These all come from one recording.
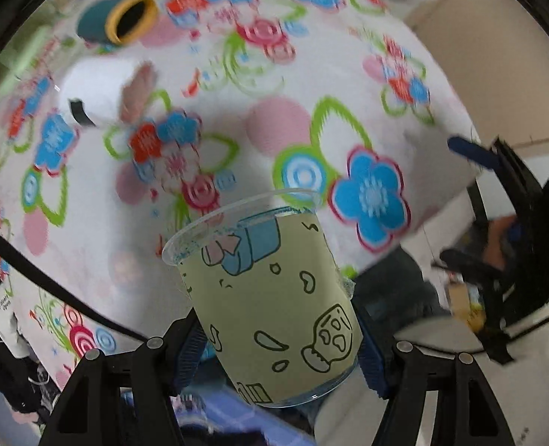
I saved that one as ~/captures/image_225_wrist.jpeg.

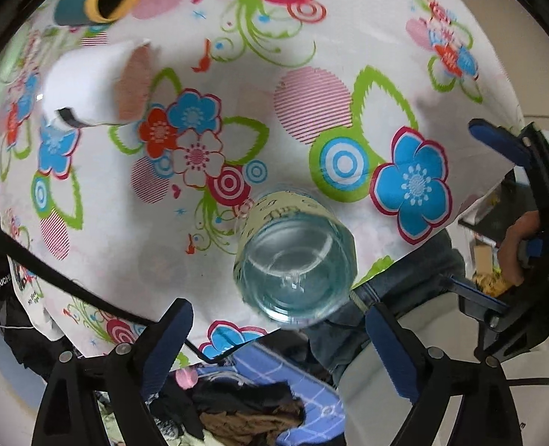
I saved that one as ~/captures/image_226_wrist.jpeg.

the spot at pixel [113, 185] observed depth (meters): 0.16
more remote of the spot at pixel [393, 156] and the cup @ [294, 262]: spot at pixel [393, 156]
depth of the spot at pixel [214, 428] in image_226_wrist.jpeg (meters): 0.59
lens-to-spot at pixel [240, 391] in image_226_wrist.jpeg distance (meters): 0.60
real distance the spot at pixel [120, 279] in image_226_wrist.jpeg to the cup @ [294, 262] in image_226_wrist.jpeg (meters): 0.18
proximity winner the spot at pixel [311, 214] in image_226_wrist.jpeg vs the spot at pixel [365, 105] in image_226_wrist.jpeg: spot at pixel [311, 214] in image_226_wrist.jpeg
